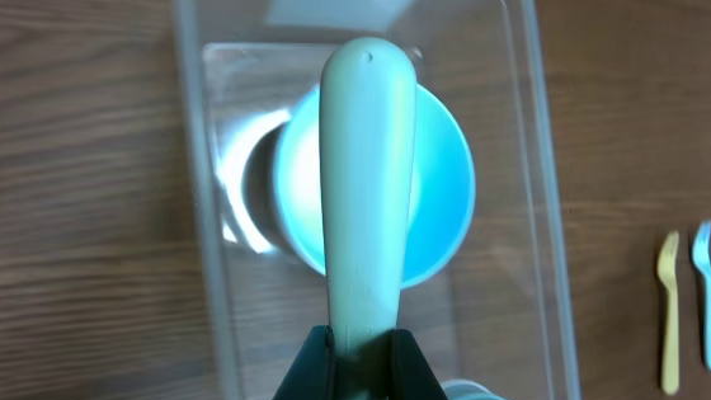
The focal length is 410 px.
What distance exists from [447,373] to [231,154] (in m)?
0.225

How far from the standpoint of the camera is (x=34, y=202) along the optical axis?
22.1cm

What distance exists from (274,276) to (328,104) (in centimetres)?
20.5

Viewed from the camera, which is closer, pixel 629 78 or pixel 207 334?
pixel 207 334

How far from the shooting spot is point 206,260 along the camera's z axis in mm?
252

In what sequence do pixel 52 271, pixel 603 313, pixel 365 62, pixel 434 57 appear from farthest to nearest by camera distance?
pixel 603 313, pixel 434 57, pixel 52 271, pixel 365 62

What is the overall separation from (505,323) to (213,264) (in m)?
0.234

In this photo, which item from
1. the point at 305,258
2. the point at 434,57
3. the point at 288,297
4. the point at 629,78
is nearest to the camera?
the point at 305,258

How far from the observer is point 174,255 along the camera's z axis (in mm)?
245

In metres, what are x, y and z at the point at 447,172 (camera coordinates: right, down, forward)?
(0.056, -0.017, 0.251)

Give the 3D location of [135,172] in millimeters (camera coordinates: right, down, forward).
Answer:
(-127, -16, 240)

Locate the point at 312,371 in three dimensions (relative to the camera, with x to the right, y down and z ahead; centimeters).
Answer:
(-0.7, 3.0, 7.2)

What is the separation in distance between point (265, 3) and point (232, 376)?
0.719 ft

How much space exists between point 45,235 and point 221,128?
0.110 m

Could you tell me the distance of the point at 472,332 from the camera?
1.057 feet

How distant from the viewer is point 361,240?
8.3cm

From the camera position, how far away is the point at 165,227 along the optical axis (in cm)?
24.4

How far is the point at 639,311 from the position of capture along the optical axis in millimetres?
397

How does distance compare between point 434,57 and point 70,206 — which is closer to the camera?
point 70,206

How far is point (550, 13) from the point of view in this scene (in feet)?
1.201

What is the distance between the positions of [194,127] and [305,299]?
0.422ft

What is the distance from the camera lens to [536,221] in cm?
23.2

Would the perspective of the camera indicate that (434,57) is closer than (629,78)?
Yes
